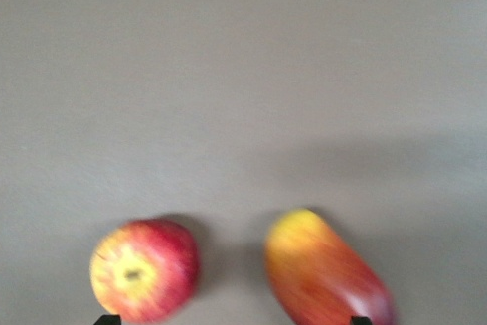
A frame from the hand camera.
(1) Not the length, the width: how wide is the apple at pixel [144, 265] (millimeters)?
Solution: around 68 millimeters
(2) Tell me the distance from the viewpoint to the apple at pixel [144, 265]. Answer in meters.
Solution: around 0.242 meters
